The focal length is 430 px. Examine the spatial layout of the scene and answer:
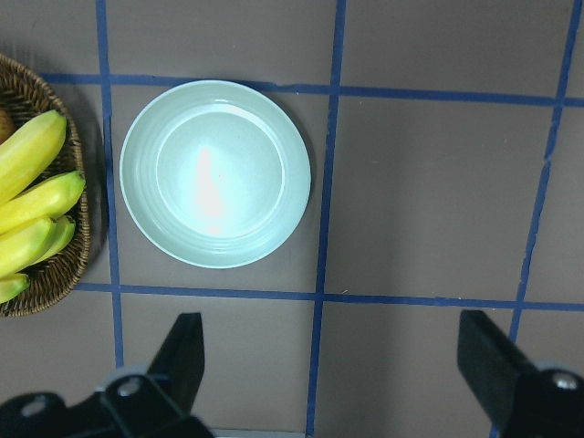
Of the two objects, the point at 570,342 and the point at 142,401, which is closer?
the point at 142,401

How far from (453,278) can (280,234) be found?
210 millimetres

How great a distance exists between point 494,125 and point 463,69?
0.07 meters

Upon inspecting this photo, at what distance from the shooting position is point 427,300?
0.51 m

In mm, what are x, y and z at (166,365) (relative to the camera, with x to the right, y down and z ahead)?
(-34, 38, 111)

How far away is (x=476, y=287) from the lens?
0.50 meters

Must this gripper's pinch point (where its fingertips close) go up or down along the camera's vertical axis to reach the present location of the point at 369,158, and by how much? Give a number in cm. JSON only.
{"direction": "up", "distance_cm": 10.3}

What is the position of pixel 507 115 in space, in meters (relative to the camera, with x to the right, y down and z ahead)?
(0.222, -0.109, 0.454)

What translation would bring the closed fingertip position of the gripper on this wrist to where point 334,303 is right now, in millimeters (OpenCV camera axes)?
(30, 63, 346)

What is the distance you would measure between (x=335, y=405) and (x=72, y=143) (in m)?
0.43

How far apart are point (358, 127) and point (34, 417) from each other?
0.41 m

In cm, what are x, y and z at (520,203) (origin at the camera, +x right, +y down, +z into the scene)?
(24.8, -1.5, 47.8)

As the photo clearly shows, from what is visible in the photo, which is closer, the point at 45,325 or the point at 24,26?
the point at 24,26

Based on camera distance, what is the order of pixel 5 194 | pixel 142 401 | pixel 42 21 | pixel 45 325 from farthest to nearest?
pixel 45 325 > pixel 42 21 > pixel 5 194 > pixel 142 401

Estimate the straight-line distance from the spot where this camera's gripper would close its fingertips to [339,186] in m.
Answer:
0.32

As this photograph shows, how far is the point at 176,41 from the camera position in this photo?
0.43 meters

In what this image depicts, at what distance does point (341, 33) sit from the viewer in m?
0.43

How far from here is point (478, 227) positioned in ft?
1.59

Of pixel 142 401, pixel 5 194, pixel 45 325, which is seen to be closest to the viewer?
pixel 142 401

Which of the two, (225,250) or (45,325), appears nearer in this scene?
(225,250)

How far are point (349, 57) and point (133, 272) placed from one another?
0.34 meters

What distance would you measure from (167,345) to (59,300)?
16.22 inches

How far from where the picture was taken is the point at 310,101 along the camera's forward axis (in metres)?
0.45

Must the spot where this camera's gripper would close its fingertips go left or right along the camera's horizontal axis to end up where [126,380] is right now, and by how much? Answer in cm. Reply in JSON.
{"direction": "left", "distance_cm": 5.2}

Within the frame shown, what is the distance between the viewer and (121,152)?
43.4 cm

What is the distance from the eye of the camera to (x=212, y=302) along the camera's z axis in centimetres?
50.4

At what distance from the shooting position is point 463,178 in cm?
47.0
